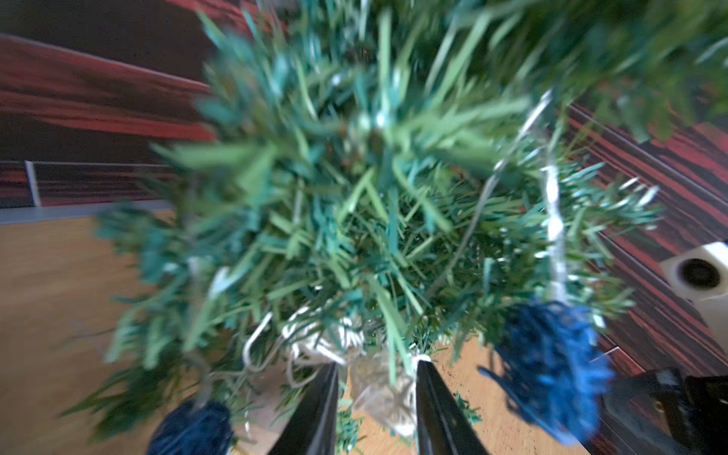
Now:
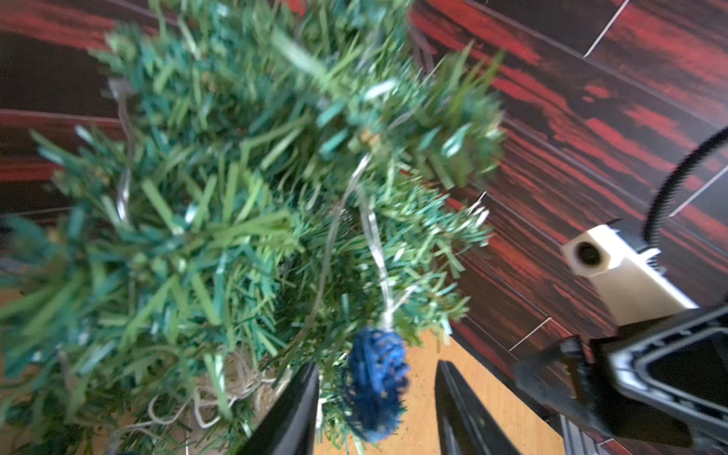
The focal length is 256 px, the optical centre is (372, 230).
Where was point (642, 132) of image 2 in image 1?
out of view
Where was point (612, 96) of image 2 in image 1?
out of view
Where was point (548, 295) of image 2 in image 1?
[620, 321]
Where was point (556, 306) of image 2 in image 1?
[628, 336]
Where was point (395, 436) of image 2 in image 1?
hidden
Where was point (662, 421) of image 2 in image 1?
out of view
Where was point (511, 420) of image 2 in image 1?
[563, 454]
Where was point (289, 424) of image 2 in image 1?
on the gripper
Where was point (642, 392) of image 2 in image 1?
out of view
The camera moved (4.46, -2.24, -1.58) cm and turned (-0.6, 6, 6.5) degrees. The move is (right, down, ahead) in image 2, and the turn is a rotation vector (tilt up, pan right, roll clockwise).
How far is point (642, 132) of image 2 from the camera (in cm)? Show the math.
Same point in image 1: out of view, so can't triangulate
Depth ≈ 36.7 cm
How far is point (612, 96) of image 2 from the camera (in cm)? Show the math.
Same point in image 1: out of view, so can't triangulate
Depth ≈ 37.3 cm
